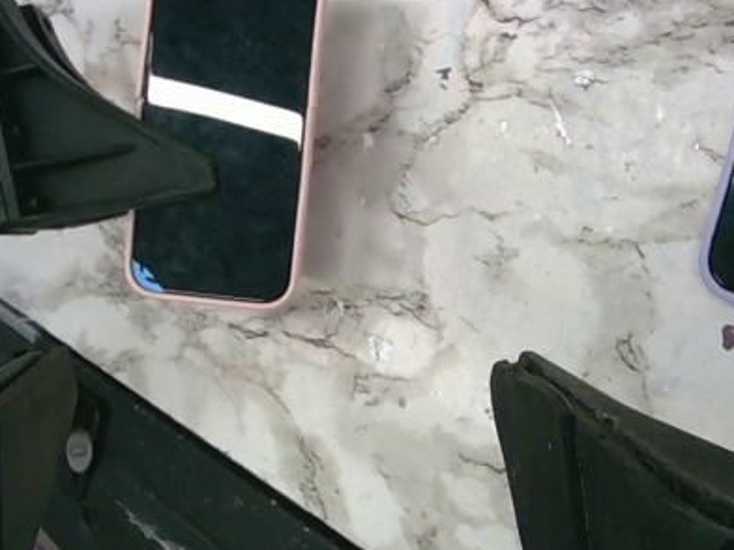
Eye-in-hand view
How far do I shift left or right to line up with the pink phone case at pixel (306,167)?
=> right 0.003 m
What is the depth gap between the gripper fingertips and the pink phone case at pixel (306,167), along the approach direction only?
=> 0.149 m
